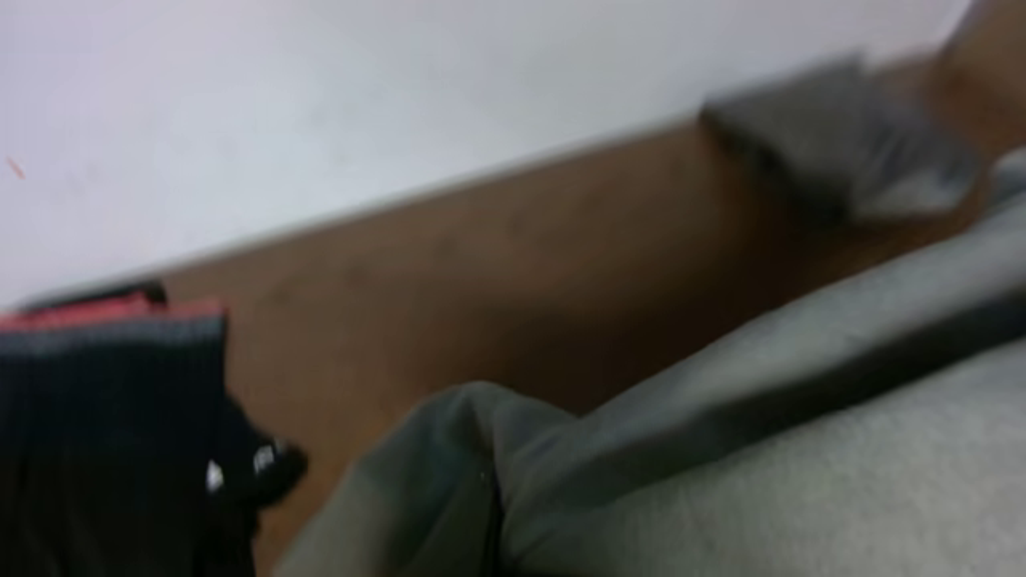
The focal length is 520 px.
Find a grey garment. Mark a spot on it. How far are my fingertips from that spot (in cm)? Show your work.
Where the fingertips would meet: pixel (512, 472), depth ≈ 9.5 cm
Grey garment: pixel (850, 145), depth ≈ 65.6 cm
Ahead = object depth − fingertip depth = 65.6 − 9.5 = 56.1 cm
Right of the fingertips ≈ 42.4 cm
Down from the fingertips ≈ -21.6 cm
Distance = √(ahead² + right² + down²) = √(56.1² + 42.4² + (-21.6)²) = 73.6 cm
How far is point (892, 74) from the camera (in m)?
0.819
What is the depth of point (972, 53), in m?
0.820
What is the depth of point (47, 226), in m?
0.545
